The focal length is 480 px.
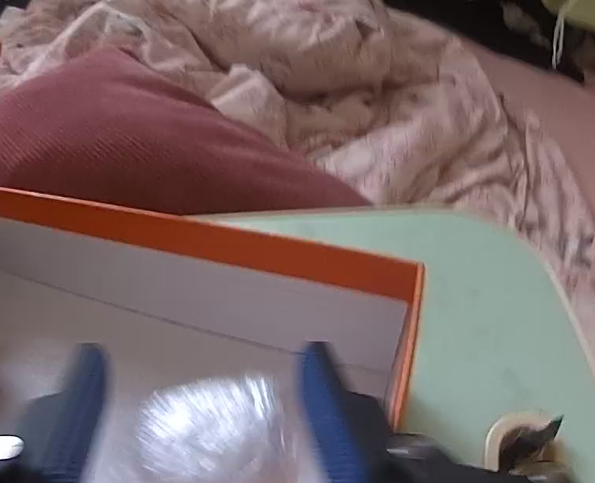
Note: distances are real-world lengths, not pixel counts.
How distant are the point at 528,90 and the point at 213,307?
0.714m

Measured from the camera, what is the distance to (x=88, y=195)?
0.932 feet

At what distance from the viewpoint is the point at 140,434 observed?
0.562ft

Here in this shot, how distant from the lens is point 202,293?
0.641 ft

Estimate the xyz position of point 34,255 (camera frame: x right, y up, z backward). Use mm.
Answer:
(-130, -7, -216)

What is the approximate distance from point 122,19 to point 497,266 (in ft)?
1.663

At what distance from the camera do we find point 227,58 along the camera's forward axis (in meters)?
0.577

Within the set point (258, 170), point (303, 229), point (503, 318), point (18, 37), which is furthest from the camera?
point (18, 37)

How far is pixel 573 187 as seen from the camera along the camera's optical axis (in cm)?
52.6

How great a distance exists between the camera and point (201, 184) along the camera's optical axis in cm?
29.5

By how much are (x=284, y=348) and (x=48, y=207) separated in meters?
0.121

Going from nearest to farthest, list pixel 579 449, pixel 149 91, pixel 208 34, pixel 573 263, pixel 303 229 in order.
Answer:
pixel 579 449 → pixel 303 229 → pixel 149 91 → pixel 573 263 → pixel 208 34

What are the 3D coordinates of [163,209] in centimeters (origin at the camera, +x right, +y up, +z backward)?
(-8.2, 1.9, -28.7)

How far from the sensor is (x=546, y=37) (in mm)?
845

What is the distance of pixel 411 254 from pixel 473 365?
2.91 inches

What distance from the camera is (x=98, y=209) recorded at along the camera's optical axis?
187 mm

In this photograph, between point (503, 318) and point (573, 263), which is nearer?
point (503, 318)

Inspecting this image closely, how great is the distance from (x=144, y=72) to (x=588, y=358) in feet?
1.318

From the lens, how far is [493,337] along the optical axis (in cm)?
21.5

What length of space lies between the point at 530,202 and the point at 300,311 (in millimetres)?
423

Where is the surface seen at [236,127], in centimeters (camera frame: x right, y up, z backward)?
(-4.4, 8.4, -34.8)

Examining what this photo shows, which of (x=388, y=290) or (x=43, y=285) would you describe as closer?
(x=388, y=290)

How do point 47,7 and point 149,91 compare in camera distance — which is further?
point 47,7
